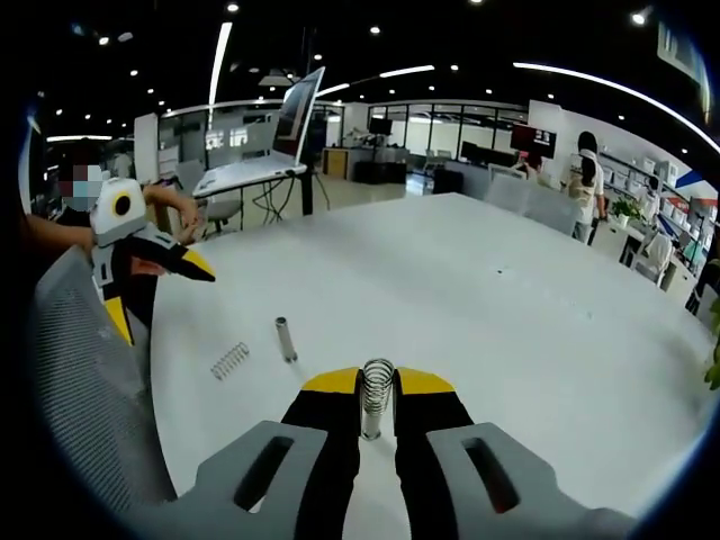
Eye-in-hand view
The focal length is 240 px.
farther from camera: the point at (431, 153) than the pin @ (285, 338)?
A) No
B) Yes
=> B
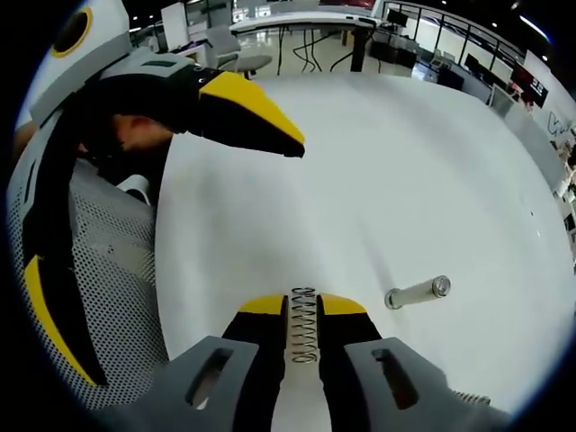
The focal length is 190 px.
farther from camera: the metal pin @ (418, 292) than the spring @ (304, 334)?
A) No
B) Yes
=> A
